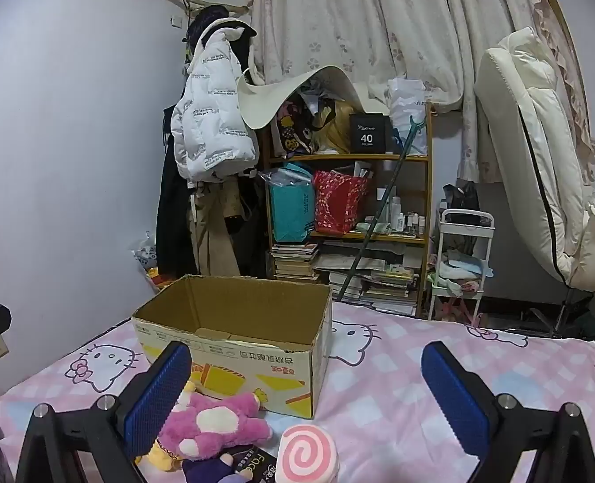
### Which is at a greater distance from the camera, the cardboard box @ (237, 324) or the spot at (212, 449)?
cardboard box @ (237, 324)

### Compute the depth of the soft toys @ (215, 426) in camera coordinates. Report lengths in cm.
20.9

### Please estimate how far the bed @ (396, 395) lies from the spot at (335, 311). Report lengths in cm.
25.7

